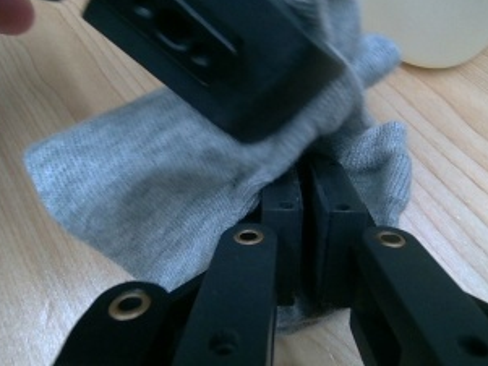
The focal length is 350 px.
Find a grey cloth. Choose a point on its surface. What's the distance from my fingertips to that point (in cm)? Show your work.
Where the fingertips would meet: at (298, 192), depth ≈ 11.2 cm
Grey cloth: at (169, 196), depth ≈ 8.1 cm
Ahead = object depth − fingertip depth = 8.1 − 11.2 = -3.1 cm
Right of the fingertips ≈ -3.2 cm
Down from the fingertips ≈ -0.1 cm
Total distance = √(ahead² + right² + down²) = √((-3.1)² + (-3.2)² + (-0.1)²) = 4.5 cm
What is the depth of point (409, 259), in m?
0.062
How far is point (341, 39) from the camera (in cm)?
7.1
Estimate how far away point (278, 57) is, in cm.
5.7
